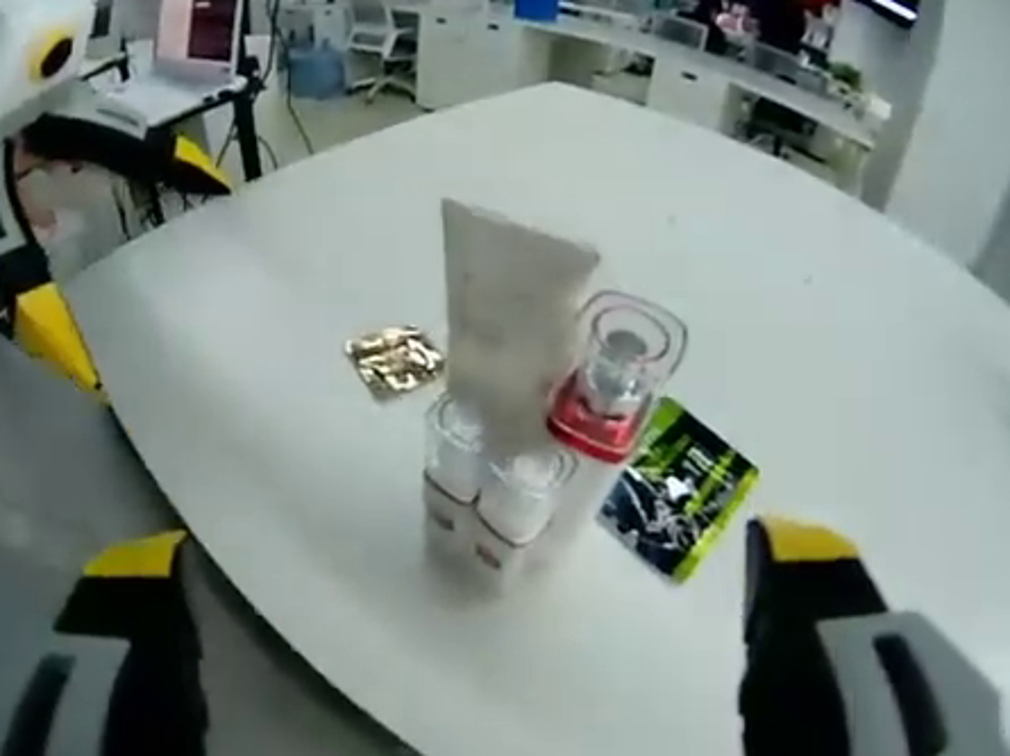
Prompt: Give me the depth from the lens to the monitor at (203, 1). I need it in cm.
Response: Roughly 49.3 centimeters.

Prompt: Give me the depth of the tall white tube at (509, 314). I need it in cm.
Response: Roughly 17.3 centimeters.

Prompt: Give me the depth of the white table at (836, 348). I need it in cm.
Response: Roughly 40.0 centimeters.

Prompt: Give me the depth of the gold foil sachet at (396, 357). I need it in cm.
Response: Roughly 36.4 centimeters.

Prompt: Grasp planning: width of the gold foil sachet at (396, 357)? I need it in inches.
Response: I'd say 2.6 inches.

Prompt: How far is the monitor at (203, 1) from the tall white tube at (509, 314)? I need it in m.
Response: That's roughly 0.689 meters.

